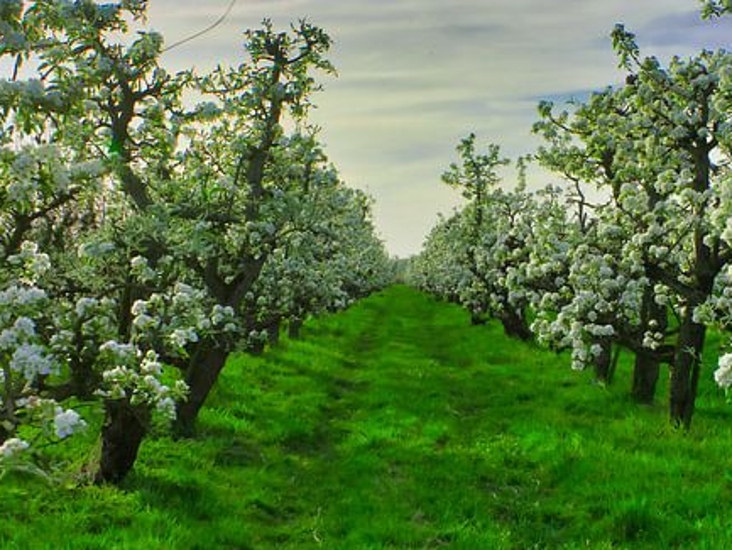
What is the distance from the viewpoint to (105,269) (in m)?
13.5

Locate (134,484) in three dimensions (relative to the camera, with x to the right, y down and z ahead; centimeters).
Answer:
(-367, 338, 1165)

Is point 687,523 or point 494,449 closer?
point 687,523

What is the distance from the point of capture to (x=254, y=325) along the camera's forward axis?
70.2 ft

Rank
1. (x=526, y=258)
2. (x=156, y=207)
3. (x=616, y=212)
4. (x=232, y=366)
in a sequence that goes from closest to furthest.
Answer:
(x=156, y=207) < (x=616, y=212) < (x=232, y=366) < (x=526, y=258)

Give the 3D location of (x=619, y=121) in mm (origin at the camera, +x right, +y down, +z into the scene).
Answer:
(6192, -3731, 16734)

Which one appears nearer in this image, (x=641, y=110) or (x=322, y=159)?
(x=641, y=110)

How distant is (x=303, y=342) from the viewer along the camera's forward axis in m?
31.0

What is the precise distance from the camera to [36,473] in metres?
6.01

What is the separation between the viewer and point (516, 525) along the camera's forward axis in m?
10.3

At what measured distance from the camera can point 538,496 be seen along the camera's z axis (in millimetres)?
11653

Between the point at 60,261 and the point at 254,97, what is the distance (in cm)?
571

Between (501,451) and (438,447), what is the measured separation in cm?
140

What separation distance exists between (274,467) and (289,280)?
1005 centimetres

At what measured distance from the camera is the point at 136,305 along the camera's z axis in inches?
404

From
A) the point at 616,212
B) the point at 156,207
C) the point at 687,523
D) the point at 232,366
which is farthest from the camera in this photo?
the point at 232,366

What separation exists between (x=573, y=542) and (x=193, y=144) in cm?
1102

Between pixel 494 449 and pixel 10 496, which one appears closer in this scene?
pixel 10 496

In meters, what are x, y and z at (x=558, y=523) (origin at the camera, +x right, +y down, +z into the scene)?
(2.98, 3.84, 10.49)

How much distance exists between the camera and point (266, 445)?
1493cm

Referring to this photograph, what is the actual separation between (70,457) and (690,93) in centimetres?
1386

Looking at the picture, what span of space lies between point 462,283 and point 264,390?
20236mm

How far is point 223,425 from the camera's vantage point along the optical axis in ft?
52.0
